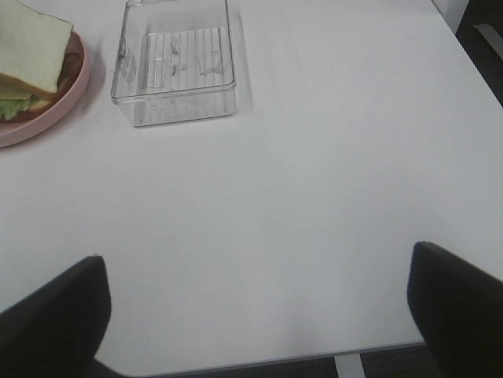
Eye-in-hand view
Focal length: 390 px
Prompt: How far is the plate located at (14, 133) beyond where the jaws currently end, along the gripper axis, in mm? Return JSON.
Response: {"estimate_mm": 313}

Prompt: Before grasping the plate located at (14, 133), does the gripper need to go left? Return JSON.
Response: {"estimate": true}

